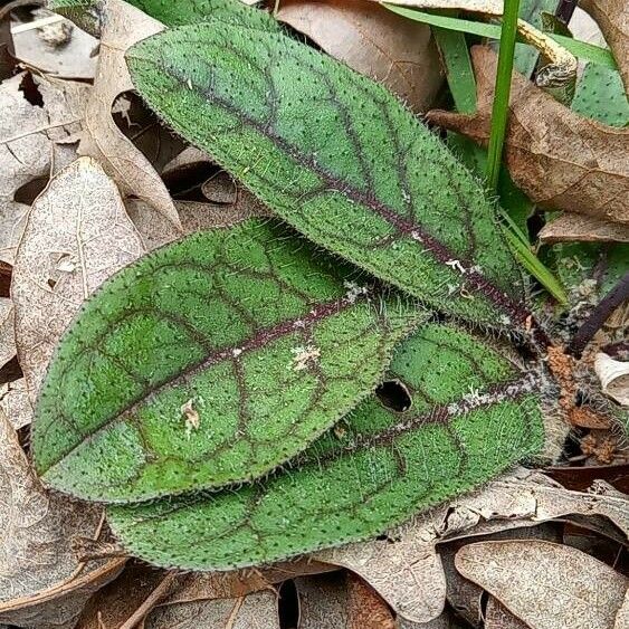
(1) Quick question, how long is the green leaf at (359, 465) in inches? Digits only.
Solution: 2.8
